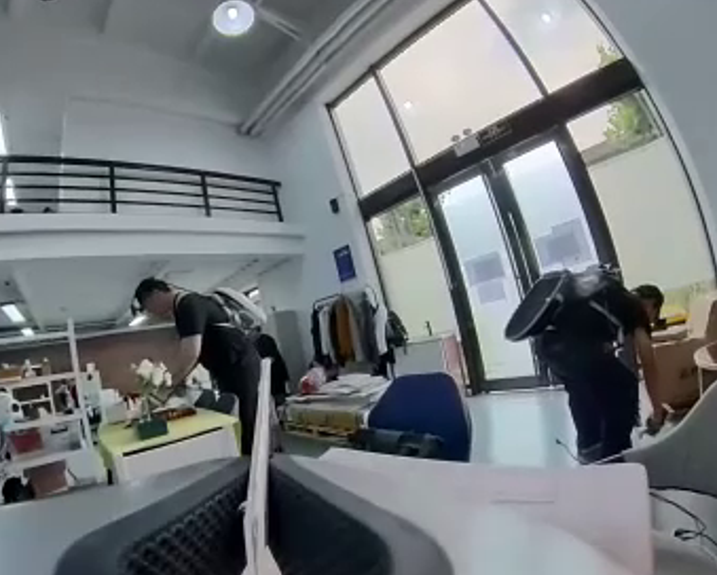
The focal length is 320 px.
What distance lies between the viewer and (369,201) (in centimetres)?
439.9

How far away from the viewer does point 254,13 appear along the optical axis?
10.770ft

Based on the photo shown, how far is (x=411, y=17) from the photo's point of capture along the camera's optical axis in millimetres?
3486

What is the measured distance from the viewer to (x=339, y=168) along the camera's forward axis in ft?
14.588

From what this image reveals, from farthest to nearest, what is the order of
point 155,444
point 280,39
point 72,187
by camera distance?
point 280,39, point 72,187, point 155,444

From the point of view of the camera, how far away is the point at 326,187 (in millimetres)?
4526

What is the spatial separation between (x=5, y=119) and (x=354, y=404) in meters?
6.693

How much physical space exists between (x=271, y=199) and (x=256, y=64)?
2507mm

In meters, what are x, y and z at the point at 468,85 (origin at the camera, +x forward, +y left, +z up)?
(3.478, -1.371, 2.305)

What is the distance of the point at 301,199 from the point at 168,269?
2309mm

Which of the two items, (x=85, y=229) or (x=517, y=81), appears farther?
(x=517, y=81)

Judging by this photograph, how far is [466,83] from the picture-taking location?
3.489 metres

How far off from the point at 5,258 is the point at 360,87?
499.9 cm

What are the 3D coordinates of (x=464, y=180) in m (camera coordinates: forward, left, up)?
(3.681, -1.238, 1.208)

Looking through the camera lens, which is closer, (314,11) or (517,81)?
(517,81)

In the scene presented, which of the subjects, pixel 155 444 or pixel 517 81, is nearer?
pixel 155 444

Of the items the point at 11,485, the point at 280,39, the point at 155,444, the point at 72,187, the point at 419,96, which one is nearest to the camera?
the point at 155,444

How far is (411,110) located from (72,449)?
552.2 cm

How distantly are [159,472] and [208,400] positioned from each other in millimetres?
1580

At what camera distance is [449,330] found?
12.644 ft

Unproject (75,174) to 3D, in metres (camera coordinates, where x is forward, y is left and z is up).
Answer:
(2.624, 3.139, 1.390)

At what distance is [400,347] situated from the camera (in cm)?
369.4

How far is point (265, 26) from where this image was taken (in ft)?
13.422
